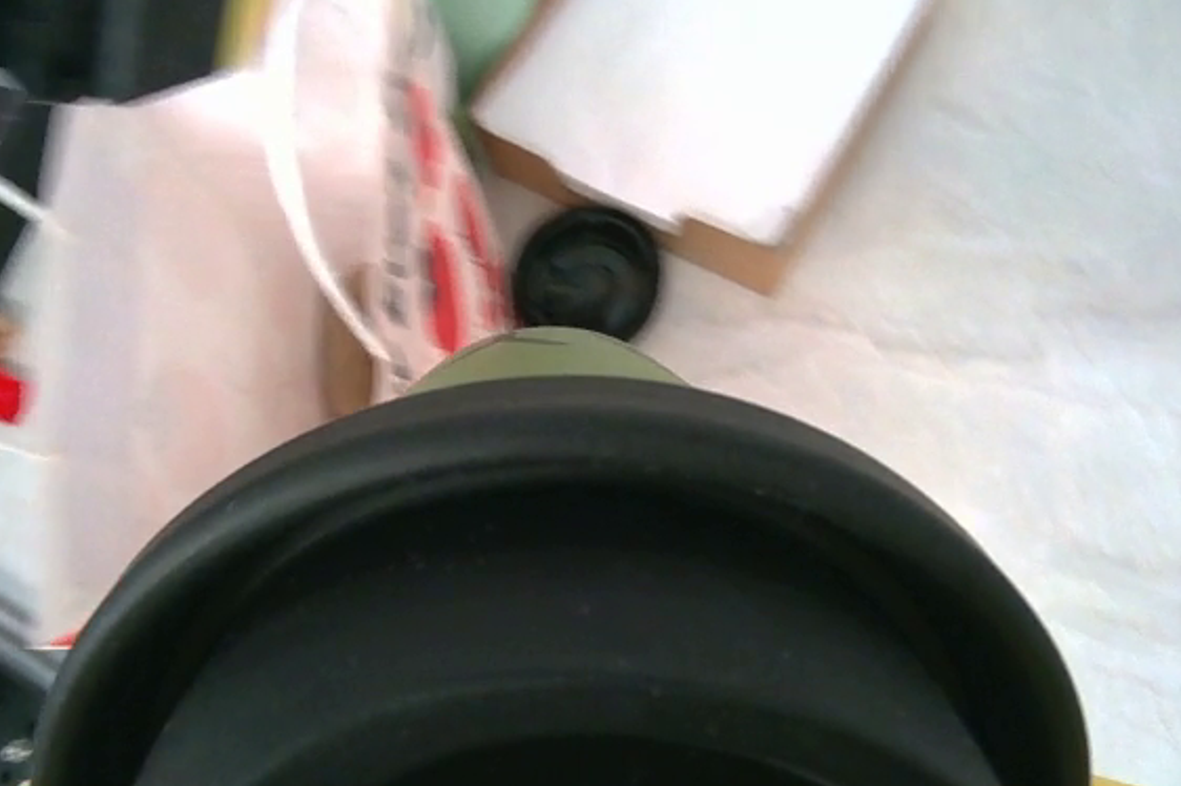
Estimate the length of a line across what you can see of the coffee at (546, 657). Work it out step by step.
Physical size: about 7.2 cm
Opposite edges: (70, 657), (1060, 657)
Size in the image = 1060 - 70 = 990 px
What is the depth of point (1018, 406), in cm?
45.7
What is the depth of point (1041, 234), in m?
0.47
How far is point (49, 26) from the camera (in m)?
0.22
